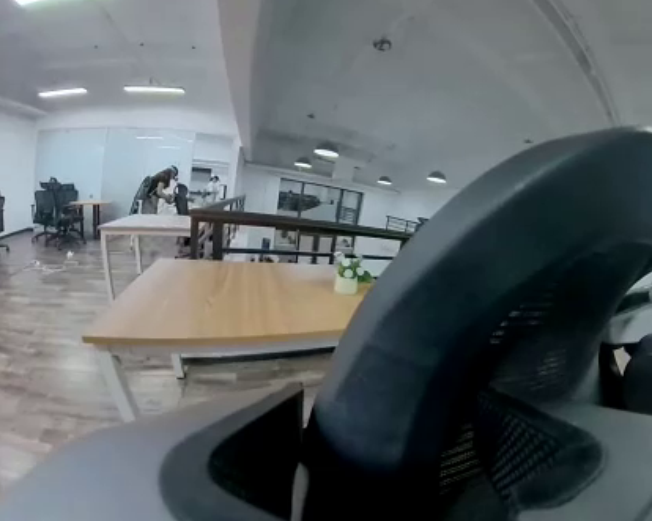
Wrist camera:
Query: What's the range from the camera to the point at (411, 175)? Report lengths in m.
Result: 6.59
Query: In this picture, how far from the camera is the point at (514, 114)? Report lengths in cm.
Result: 306
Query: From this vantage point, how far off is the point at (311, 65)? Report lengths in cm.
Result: 348
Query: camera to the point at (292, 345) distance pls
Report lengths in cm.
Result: 76
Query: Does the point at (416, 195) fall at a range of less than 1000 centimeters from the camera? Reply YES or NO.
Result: YES
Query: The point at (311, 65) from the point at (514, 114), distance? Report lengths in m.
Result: 3.70
